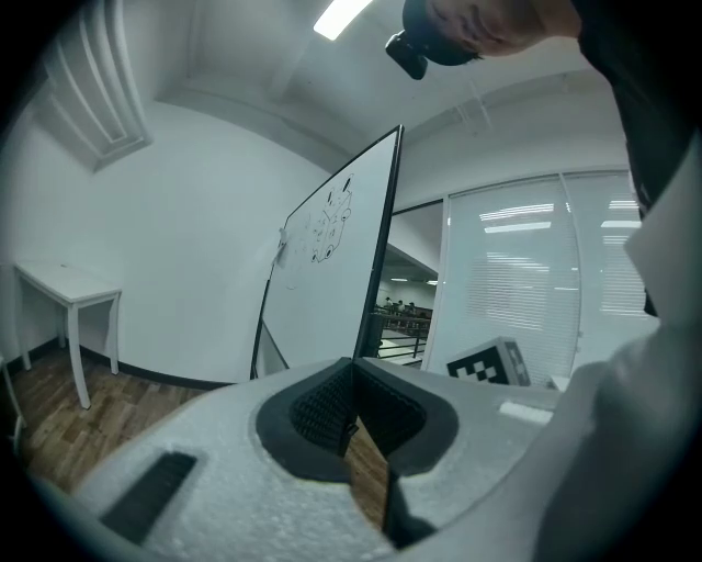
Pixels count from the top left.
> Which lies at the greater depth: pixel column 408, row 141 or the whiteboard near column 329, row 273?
Pixel column 408, row 141
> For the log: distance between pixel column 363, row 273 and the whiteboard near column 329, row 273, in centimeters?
Approx. 16.6 cm
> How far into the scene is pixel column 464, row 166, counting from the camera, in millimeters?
Approx. 1426 mm
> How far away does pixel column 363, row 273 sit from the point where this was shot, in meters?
Approx. 0.374 m
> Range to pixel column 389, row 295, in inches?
Approx. 84.0 in
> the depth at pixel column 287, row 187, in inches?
Approx. 59.1 in
